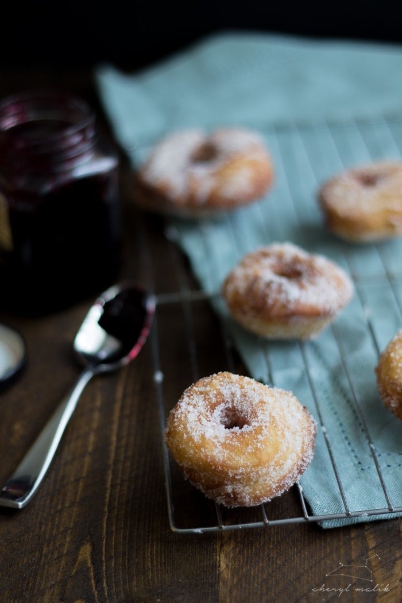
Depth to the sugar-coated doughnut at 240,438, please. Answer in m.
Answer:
0.460
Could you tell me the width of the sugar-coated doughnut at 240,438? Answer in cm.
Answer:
6.8
